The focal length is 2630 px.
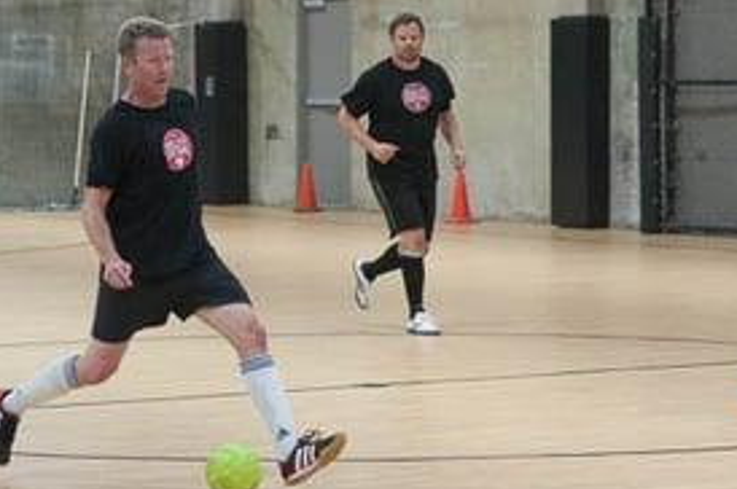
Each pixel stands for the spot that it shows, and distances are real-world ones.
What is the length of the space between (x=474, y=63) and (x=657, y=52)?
116 inches

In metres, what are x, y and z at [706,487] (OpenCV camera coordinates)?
(1.48, 1.07, 11.53)

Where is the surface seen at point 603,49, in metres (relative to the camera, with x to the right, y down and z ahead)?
(2.65, -2.20, 29.69)

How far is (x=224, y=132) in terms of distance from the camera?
3498cm

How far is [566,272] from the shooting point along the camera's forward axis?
23.7 m

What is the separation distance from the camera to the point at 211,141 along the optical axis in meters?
35.1

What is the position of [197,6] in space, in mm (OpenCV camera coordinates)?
(-2296, -3200, 35406)

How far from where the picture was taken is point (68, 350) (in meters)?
17.4

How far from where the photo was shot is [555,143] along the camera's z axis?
30106 mm

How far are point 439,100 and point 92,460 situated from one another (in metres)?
6.83

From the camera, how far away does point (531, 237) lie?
2864cm

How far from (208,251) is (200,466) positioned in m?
1.25

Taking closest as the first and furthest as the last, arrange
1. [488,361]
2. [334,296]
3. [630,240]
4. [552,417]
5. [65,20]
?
[552,417] < [488,361] < [334,296] < [630,240] < [65,20]

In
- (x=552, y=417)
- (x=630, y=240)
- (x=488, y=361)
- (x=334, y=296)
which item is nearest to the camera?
(x=552, y=417)

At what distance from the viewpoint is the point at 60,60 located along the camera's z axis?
35.3 metres

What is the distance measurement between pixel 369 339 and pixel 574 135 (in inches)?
480

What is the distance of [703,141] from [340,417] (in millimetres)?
15560

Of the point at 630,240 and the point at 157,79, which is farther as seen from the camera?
the point at 630,240

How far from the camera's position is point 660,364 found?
53.7ft

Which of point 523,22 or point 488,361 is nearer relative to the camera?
point 488,361

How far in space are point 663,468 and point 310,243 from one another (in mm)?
15840

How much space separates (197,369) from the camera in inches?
641

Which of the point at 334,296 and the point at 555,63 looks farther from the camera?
the point at 555,63
